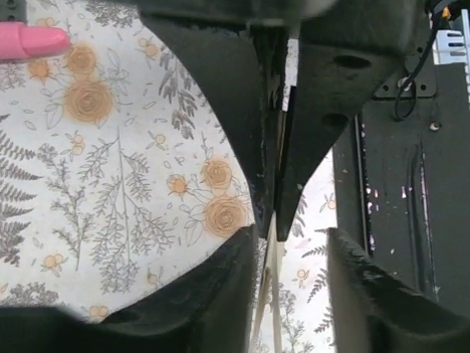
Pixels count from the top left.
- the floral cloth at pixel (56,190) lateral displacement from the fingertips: left 219 millimeters
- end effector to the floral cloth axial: 169 millimeters
